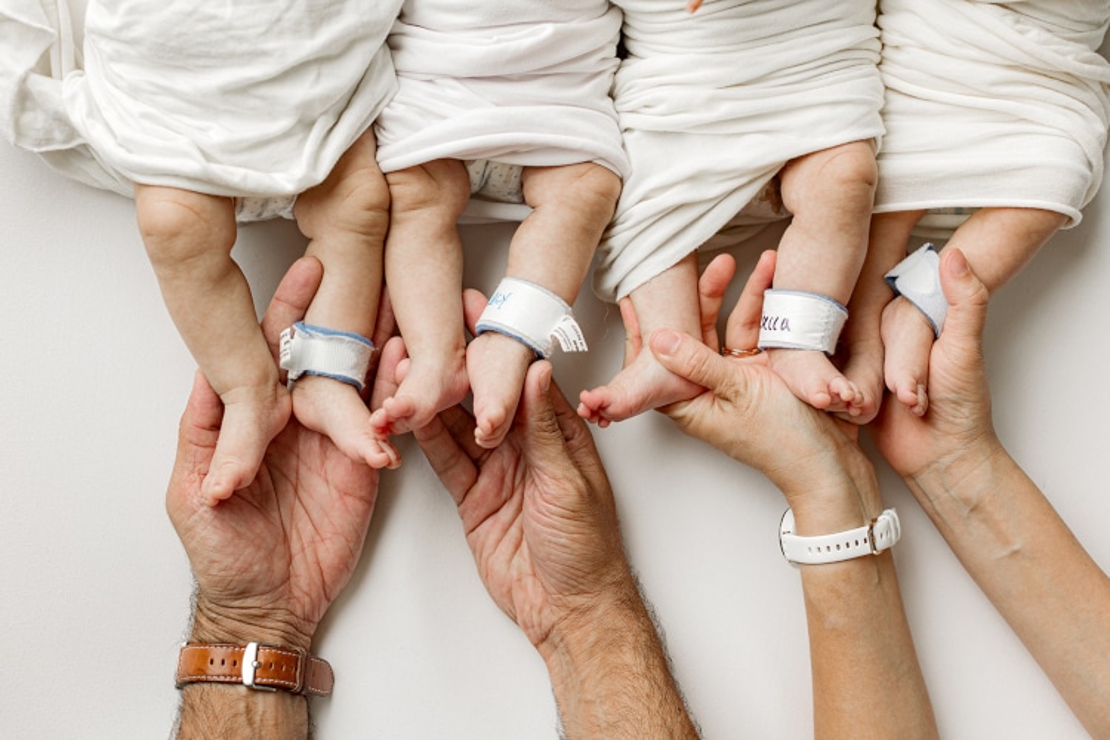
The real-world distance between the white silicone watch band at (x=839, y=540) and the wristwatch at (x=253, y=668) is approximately 11.4 inches.
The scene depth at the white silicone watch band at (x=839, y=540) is 28.1 inches.
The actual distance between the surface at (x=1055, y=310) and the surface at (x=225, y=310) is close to 16.6 inches.
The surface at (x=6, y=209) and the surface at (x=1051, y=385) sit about 21.5 inches from each other.
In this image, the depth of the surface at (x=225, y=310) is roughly 26.8 inches.
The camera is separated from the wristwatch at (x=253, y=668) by 28.0 inches.
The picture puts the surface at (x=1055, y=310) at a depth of 30.2 inches.
